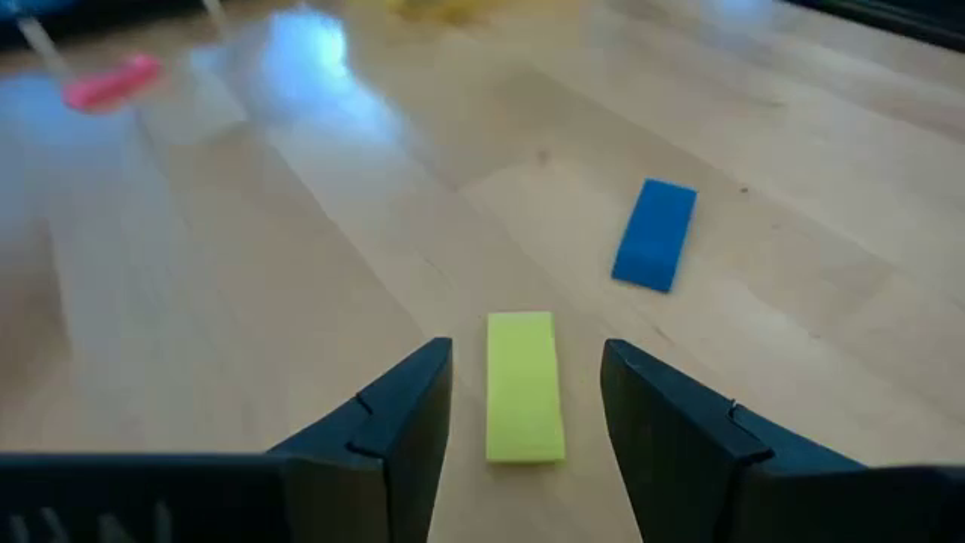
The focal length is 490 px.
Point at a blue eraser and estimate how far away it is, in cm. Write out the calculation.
Location: (652, 246)
Opposite edges: (627, 226), (684, 242)
Span in the image = √((684 − 627)² + (242 − 226)²) = 59 px
Real span ≈ 2.0 cm
Depth = focal length × real span / span in the image = 490 × 2.0 / 59 = 16.6 cm
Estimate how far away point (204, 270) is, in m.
0.18
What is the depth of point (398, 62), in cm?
28.1
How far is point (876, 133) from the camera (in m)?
0.21
